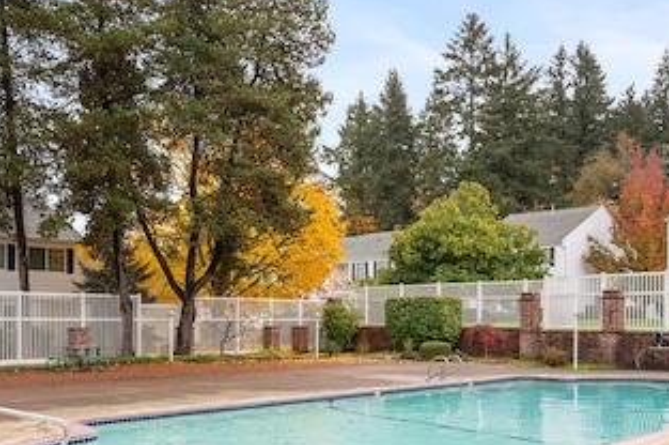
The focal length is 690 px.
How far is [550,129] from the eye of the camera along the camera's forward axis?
55.7m

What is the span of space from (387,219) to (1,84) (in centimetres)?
3776

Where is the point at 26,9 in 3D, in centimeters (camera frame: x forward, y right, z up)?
(1863, -812, 554)

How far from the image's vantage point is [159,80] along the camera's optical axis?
1974cm

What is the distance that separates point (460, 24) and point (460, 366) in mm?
42868

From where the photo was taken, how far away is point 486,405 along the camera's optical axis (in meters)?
12.4

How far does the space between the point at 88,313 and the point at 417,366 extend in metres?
9.07

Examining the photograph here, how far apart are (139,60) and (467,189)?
16399 millimetres

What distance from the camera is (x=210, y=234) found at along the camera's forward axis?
1928cm

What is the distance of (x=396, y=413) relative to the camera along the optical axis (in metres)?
11.1

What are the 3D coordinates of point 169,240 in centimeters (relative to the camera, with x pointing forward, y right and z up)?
(2139, -513, -60)

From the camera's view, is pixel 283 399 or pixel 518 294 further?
pixel 518 294

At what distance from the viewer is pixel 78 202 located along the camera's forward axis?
61.4 feet

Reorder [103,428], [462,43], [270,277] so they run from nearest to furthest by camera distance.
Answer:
[103,428]
[270,277]
[462,43]

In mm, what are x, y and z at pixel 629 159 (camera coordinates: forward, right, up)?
(49116, 20538, 4266)

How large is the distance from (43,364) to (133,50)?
8476 mm

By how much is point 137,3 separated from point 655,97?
50.8 meters

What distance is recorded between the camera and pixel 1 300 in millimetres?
16855

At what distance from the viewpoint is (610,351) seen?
17480 millimetres

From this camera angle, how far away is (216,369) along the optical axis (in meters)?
17.6

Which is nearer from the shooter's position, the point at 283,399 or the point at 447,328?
the point at 283,399

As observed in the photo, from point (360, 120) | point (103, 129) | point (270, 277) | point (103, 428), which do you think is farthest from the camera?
point (360, 120)

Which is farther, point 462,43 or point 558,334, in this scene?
point 462,43
